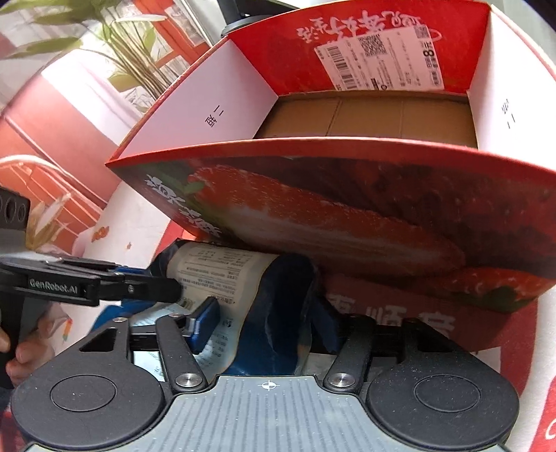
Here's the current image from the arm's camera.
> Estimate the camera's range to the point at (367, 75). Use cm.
About 22.5 cm.
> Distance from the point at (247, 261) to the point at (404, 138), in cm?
They're about 18.6 cm apart.
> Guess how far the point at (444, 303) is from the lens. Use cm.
13.7 cm or so.
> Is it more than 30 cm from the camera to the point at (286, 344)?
No
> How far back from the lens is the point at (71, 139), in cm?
I'd say 36.3 cm.
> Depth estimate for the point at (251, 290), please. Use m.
It's roughly 0.145 m from the lens.
